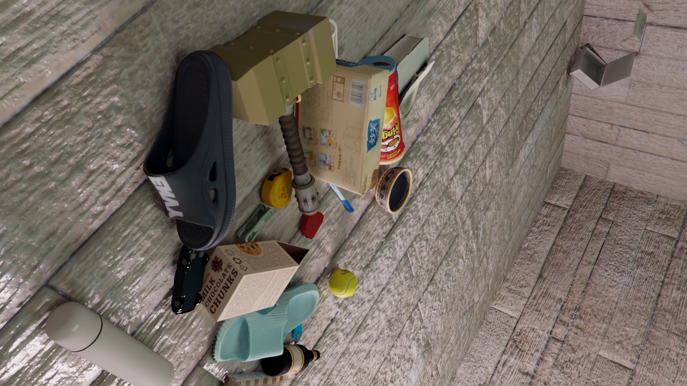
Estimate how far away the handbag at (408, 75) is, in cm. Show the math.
Edge pixels: (426, 37), (403, 117)
Actual span across the line of sight ≈ 18.1 cm
Apparent span = √((426 − 403)² + (117 − 37)²) = 83 px
Focal length ≈ 490 px
Depth = focal length × actual span ÷ apparent span = 490 × 18.1 ÷ 83 = 106.9 cm
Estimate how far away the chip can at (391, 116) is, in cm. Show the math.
Edge pixels: (375, 55), (397, 161)
Actual span across the line of sight ≈ 22.2 cm
Apparent span = √((397 − 375)² + (161 − 55)²) = 108 px
Depth = focal length × actual span ÷ apparent span = 490 × 22.2 ÷ 108 = 100.7 cm
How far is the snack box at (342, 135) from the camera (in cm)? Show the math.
Edge pixels: (346, 61), (334, 185)
Actual span across the line of sight ≈ 21.1 cm
Apparent span = √((346 − 334)² + (185 − 61)²) = 125 px
Depth = focal length × actual span ÷ apparent span = 490 × 21.1 ÷ 125 = 82.7 cm
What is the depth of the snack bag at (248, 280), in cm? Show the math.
Edge pixels: (205, 266), (299, 266)
Actual span across the line of sight ≈ 16.1 cm
Apparent span = 299 − 205 = 94 px
Depth = focal length × actual span ÷ apparent span = 490 × 16.1 ÷ 94 = 83.9 cm
